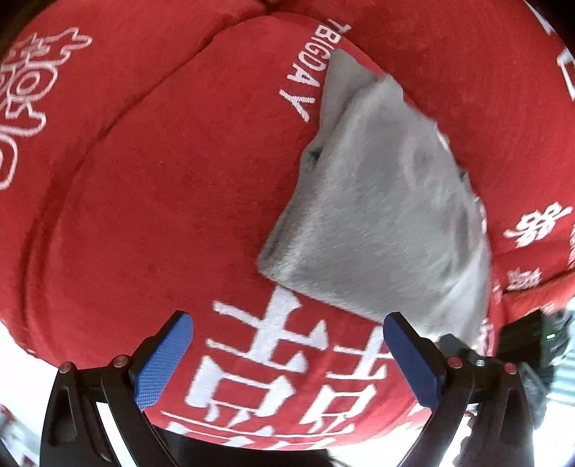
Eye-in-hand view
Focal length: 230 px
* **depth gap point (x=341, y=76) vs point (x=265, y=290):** 3.4 cm
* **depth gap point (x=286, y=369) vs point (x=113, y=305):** 4.2 cm
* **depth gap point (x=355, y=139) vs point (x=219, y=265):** 3.6 cm
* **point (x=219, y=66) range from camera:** 15.9 cm
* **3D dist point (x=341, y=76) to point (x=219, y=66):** 11.6 cm
